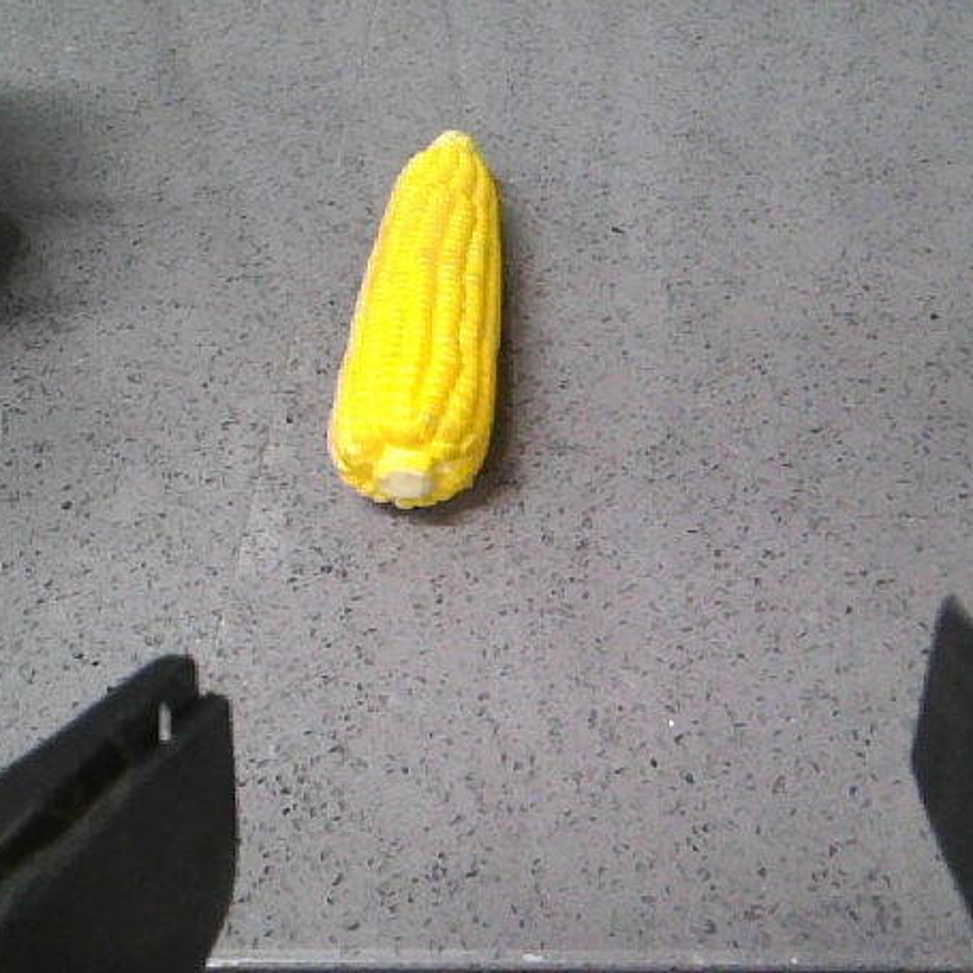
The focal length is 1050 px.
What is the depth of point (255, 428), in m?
0.370
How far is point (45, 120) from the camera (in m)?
0.504
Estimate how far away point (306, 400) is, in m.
0.377
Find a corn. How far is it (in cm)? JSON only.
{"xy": [409, 437], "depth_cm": 31.1}
